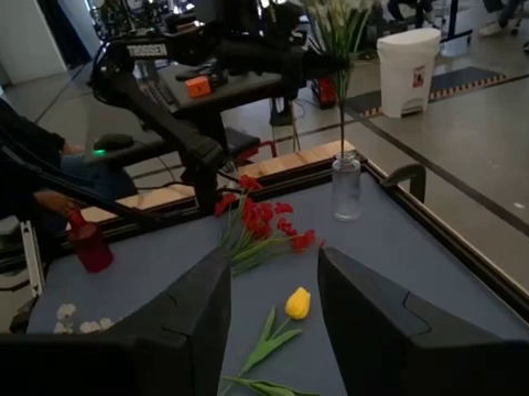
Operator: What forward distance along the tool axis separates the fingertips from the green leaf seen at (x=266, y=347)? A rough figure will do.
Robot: 30 centimeters
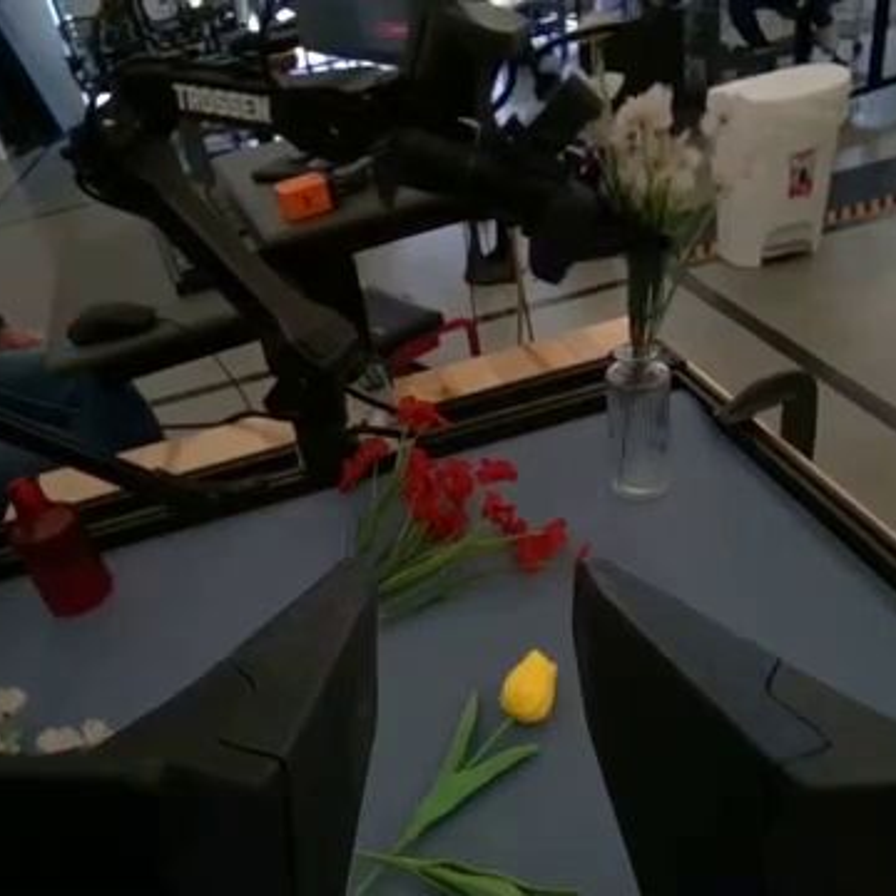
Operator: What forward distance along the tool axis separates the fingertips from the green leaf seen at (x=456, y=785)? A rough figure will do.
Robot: 30 centimeters
